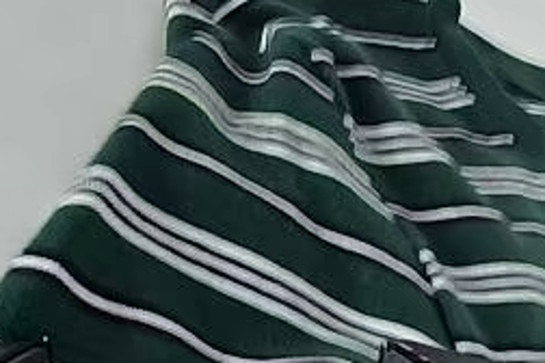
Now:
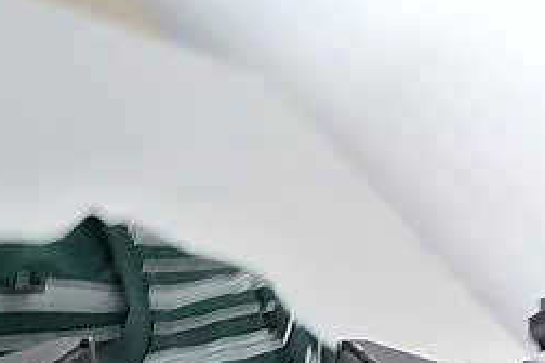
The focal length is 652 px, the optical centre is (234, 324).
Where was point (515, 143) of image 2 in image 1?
out of view
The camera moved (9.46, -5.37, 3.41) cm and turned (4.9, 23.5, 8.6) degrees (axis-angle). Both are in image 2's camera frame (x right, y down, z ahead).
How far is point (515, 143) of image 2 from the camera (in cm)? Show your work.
Match in image 1: out of view, so can't triangulate
Estimated depth ≈ 84.9 cm
